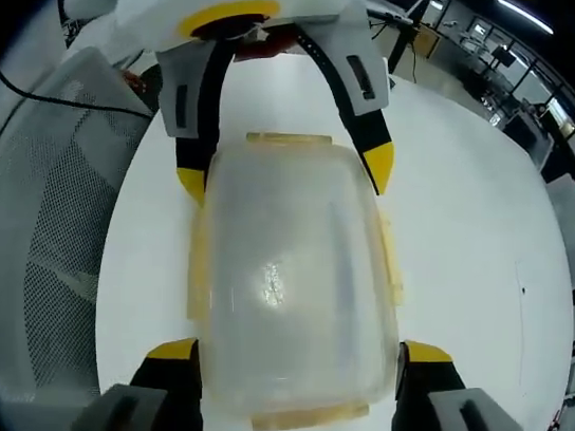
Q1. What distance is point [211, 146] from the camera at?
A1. 5.5 in

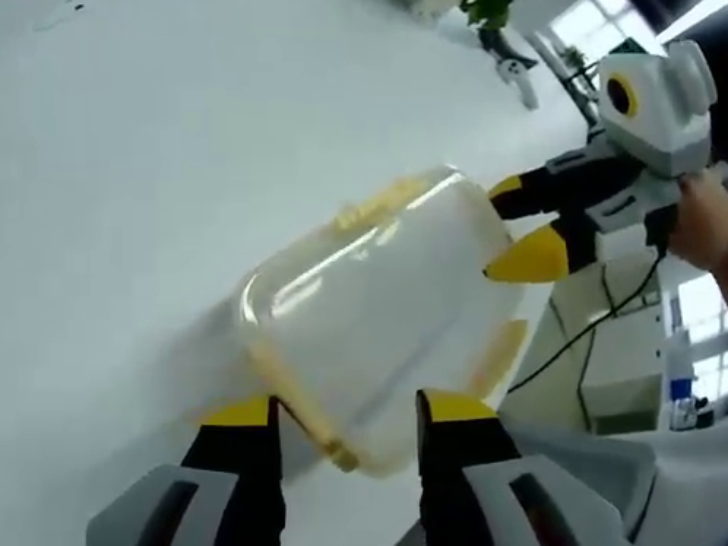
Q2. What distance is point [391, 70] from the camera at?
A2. 12.7 in

